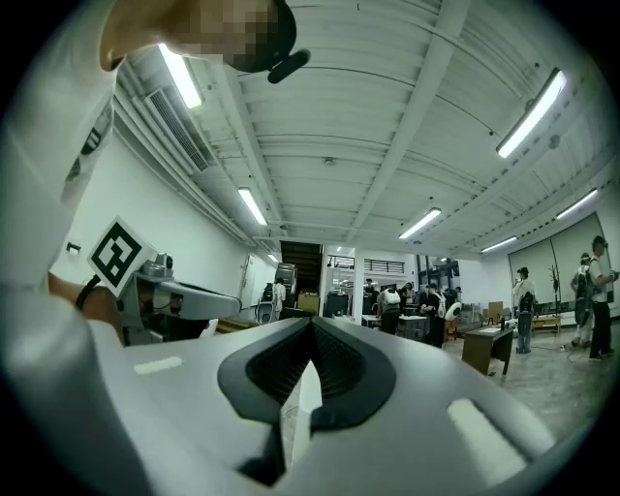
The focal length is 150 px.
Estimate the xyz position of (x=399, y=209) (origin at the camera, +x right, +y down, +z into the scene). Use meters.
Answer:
(1.611, -0.653, 2.518)

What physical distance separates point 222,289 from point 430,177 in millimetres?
4955

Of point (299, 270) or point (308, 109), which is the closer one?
point (308, 109)

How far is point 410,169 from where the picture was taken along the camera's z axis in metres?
1.626

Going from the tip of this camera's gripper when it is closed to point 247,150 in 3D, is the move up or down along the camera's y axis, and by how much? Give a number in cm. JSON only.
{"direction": "up", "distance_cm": 114.8}

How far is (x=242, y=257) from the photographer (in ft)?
14.648

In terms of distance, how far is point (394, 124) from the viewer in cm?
114.1

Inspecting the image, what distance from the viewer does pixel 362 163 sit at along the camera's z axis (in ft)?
5.602

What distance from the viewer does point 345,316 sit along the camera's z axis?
3.102m

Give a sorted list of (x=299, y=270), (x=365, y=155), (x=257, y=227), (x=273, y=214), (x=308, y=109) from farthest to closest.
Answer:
(x=299, y=270) → (x=257, y=227) → (x=273, y=214) → (x=365, y=155) → (x=308, y=109)

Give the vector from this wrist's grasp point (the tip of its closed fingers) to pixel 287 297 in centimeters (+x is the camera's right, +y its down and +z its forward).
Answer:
(-70.1, 133.8, 350.9)

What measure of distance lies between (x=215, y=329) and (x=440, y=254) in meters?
6.303

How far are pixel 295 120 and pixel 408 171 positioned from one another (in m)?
1.560

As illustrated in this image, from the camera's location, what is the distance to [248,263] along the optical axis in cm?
467.6

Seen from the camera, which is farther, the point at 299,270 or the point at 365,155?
the point at 299,270

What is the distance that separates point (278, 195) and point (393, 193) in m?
1.984

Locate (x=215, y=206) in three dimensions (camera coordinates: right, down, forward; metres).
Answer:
(-1.940, -0.730, 2.502)

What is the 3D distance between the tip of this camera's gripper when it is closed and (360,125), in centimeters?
177.9

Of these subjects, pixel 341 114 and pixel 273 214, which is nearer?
pixel 341 114

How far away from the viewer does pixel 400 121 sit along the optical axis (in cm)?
109.6

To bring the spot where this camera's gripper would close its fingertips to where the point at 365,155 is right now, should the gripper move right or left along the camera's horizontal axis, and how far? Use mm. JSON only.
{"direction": "right", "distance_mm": 633}

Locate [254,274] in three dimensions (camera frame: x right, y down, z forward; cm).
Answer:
(-218.3, 110.7, 501.2)

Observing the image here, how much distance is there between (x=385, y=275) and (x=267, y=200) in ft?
16.265

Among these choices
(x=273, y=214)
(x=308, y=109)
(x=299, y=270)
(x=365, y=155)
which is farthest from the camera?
(x=299, y=270)

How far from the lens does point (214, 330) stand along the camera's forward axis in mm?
2327

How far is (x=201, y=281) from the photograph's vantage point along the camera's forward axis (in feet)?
8.801

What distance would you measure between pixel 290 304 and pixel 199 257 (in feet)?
7.884
